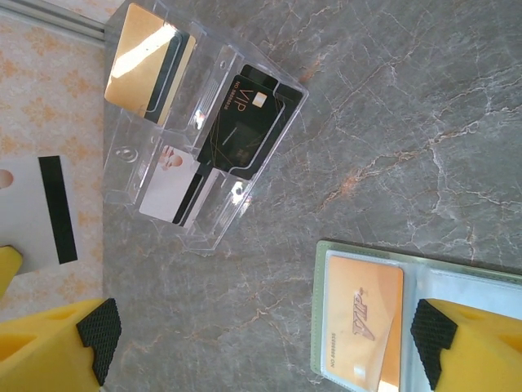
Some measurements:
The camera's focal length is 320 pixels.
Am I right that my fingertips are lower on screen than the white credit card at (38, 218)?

Yes.

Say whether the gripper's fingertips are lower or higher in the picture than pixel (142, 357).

The gripper's fingertips are higher in the picture.

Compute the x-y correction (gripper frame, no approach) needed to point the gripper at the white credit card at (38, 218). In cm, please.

The in-plane displacement from the gripper axis to the white credit card at (38, 218) amounts to 16.0 cm left and 4.2 cm down.

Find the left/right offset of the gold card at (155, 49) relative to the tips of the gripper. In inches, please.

Roughly 3.6 in left.

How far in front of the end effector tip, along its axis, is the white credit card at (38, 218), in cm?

It's 12.5 cm.

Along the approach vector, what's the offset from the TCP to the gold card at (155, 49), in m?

About 0.218 m.

